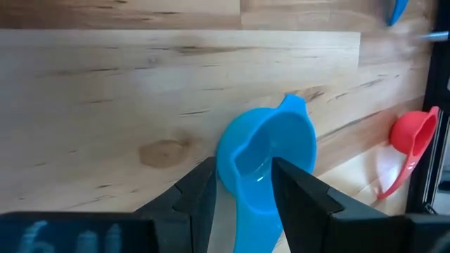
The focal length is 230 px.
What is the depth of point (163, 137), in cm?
12.8
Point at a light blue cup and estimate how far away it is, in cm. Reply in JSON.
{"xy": [269, 133], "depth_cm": 15.7}
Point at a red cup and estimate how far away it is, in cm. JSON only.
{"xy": [413, 129], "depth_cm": 27.7}
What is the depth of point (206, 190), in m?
0.074
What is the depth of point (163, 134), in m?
0.127
